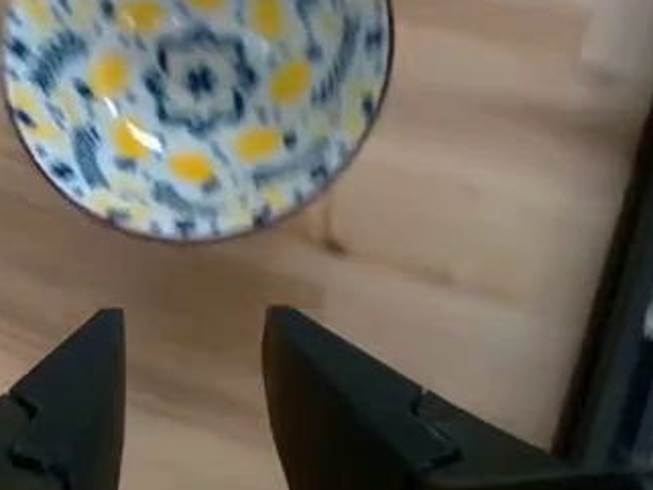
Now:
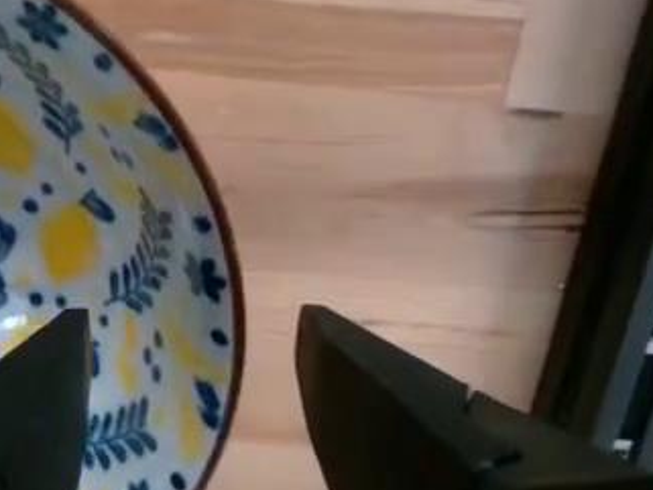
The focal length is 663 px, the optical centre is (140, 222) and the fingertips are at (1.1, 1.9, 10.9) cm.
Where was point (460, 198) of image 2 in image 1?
[544, 119]
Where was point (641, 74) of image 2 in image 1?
out of view
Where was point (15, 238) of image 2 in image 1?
[257, 82]
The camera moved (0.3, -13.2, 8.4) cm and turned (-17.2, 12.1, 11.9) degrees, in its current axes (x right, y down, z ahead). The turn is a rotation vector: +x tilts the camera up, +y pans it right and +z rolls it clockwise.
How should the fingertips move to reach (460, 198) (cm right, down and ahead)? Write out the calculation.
Same point in image 1: (544, 119)
Lens distortion: small
With the camera's turn undone = (544, 119) rotated by (17.2, -12.1, -11.9) degrees = (355, -150)
Parallax in y = -150 − 198 = -348 px
Pixels from centre = -150 − 222 = -372 px
Depth = (focal length × move down − pixels from centre × move ahead) ÷ parallax = (663 × (-13.2) − (-372) × 8.4) ÷ (-348) = (-8751.6 − (-3124.8)) ÷ (-348) = -5626.8 ÷ (-348) = 16.2 cm
Right of the camera = (x − centre x) × depth ÷ focal length = (460 − 140) × 16.2 ÷ 663 = 7.8 cm
Down from the camera = (y − centre y) × depth ÷ focal length = (198 − 222) × 16.2 ÷ 663 = -0.6 cm
From the fingertips = (right, down, depth) − fingertips = (7.8, -0.6, 16.2) − (1.1, 1.9, 10.9) = (6.7, -2.5, 5.3) cm
Between the fingers? no
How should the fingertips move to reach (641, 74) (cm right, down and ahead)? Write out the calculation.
Same point in image 1: out of view, so can't triangulate
Depth ≈ 14.9 cm
Right of the camera ≈ 11.4 cm
Down from the camera ≈ -3.4 cm
From the fingertips = (right, down, depth) − fingertips = (11.4, -3.4, 14.9) − (1.1, 1.9, 10.9) = (10.3, -5.3, 4.0) cm
Between the fingers? no
